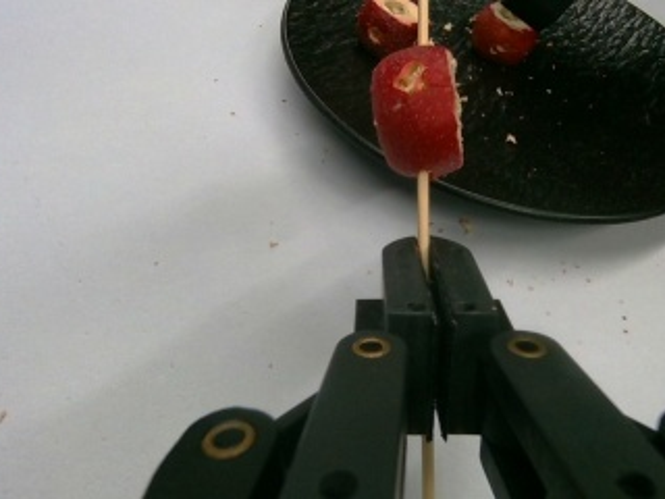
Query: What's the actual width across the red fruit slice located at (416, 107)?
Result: 17 millimeters
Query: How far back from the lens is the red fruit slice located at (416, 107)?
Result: 83 millimeters
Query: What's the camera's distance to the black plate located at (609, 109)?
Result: 214 millimeters
